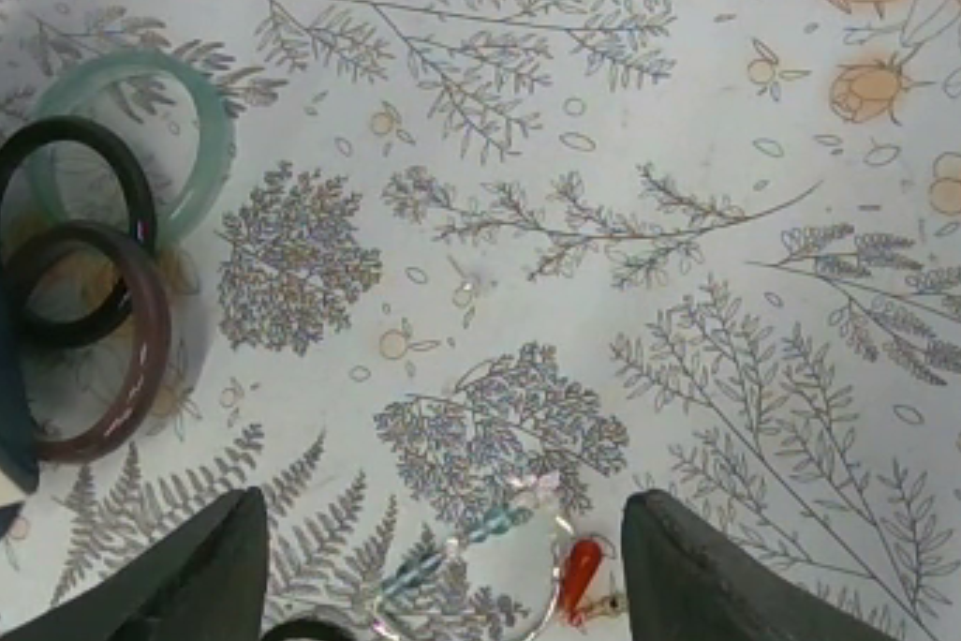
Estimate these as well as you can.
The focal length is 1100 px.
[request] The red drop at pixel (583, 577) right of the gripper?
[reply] Yes.
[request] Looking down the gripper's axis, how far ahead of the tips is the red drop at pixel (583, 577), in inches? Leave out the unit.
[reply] 2.8
